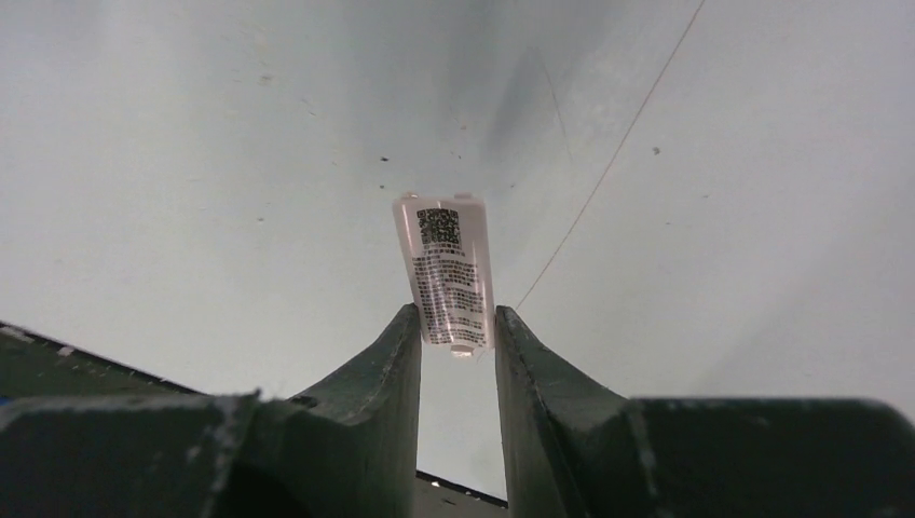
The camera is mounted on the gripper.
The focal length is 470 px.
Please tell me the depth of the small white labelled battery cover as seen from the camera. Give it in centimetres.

12.8

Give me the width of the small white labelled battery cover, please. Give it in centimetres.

2.3

